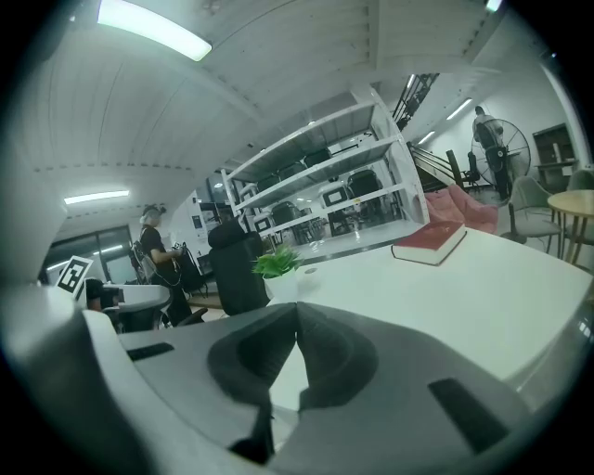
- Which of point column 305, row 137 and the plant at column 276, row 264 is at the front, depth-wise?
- The plant at column 276, row 264
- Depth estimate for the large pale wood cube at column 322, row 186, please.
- No large pale wood cube in view
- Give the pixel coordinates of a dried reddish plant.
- No dried reddish plant in this image
